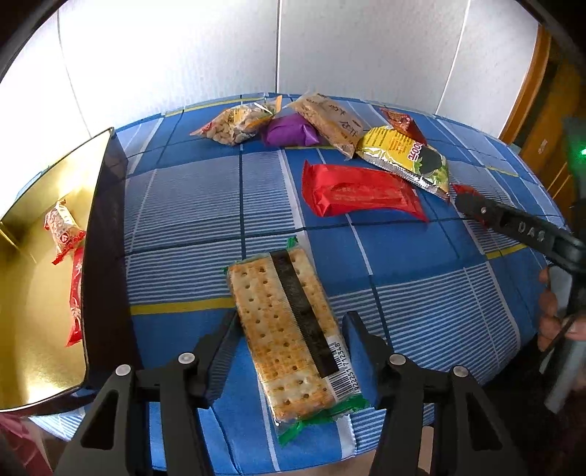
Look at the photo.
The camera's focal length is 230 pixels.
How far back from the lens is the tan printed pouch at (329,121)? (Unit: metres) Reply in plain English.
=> The scene depth at the tan printed pouch at (329,121) is 0.189 metres.
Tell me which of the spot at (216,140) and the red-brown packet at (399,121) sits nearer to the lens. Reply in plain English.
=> Of the red-brown packet at (399,121) and the spot at (216,140), the one nearer the lens is the red-brown packet at (399,121).
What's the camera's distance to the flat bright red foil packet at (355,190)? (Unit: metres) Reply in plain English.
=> The range from the camera to the flat bright red foil packet at (355,190) is 0.164 metres.
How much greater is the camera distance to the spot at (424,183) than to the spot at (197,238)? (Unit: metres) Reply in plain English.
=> Subtracting the depth of the spot at (197,238) from that of the spot at (424,183) gives 0.032 metres.
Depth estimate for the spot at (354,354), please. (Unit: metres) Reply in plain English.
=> From the lens, the spot at (354,354) is about 0.088 metres away.
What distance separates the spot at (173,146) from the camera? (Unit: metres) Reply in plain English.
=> The distance between the lens and the spot at (173,146) is 0.222 metres.
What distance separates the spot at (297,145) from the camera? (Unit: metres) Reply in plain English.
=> In camera coordinates, the spot at (297,145) has a depth of 0.212 metres.
